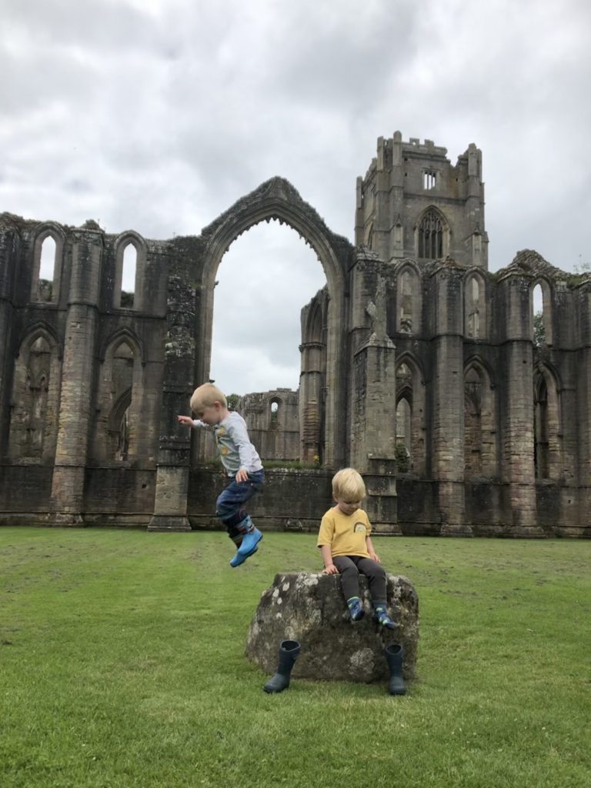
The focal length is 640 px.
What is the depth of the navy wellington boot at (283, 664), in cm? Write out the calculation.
Opposite edges: (293, 640), (272, 694)
Physical size ≈ 39.7 cm
Size in pixels = √((293 - 272)² + (694 - 640)²) = 58 px
Distance from the camera = focal length · physical size / size in pixels = 640 · 39.7 / 58 = 438.1 cm
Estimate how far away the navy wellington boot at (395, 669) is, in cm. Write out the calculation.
Opposite edges: (393, 643), (397, 695)
Physical size ≈ 36.3 cm
Size in pixels = √((397 - 393)² + (695 - 643)²) = 52 px
Distance from the camera = focal length · physical size / size in pixels = 640 · 36.3 / 52 = 446.8 cm
